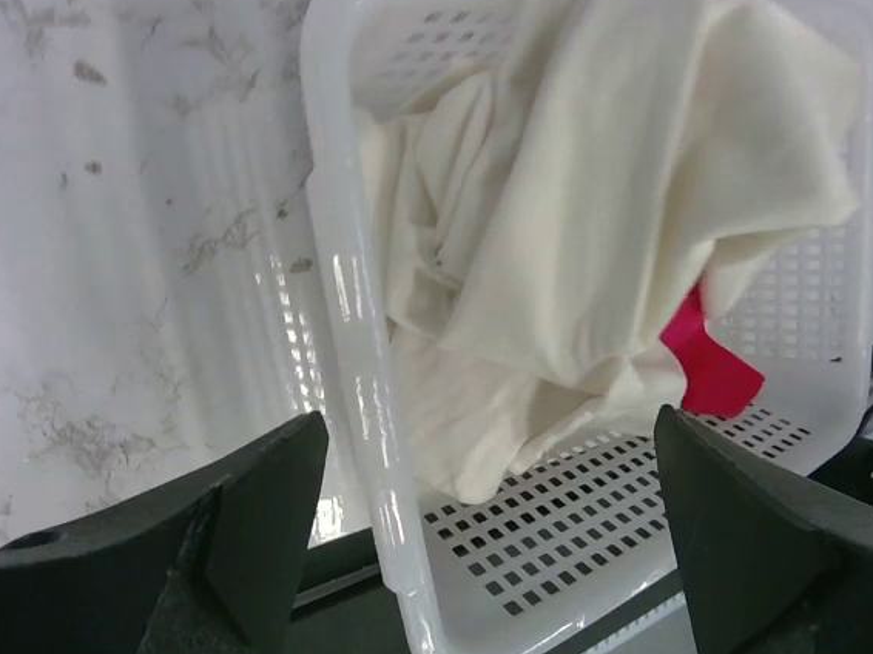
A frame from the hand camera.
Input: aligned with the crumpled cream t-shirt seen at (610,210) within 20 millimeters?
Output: no
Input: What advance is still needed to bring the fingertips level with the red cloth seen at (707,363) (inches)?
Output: 6.3 inches
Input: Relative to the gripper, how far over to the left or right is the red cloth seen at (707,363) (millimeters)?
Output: right: 140 millimeters
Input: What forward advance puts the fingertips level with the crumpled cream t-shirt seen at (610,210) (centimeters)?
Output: 7.6 centimeters
